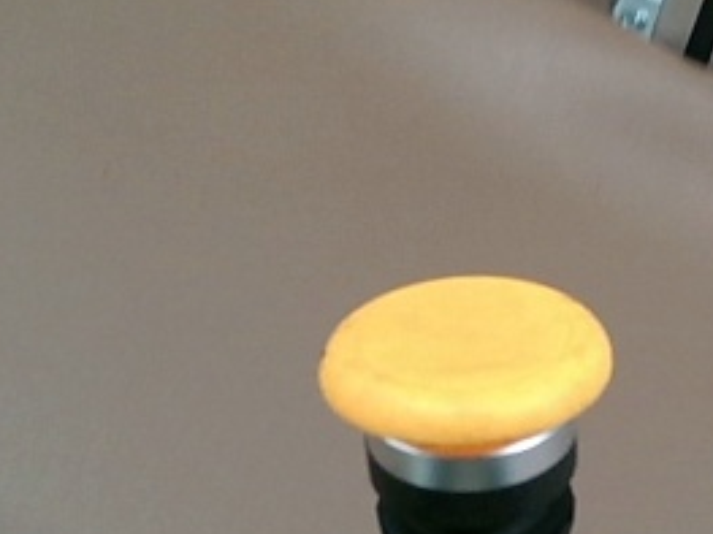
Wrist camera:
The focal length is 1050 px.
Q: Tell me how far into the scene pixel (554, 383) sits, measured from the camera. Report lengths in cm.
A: 12.7 cm
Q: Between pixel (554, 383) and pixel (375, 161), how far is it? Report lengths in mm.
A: 249 mm
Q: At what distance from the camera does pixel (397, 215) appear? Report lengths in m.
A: 0.356 m
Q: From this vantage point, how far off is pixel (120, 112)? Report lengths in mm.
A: 379 mm
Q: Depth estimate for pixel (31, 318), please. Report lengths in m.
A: 0.327 m
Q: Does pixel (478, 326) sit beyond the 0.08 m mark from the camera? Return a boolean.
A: true
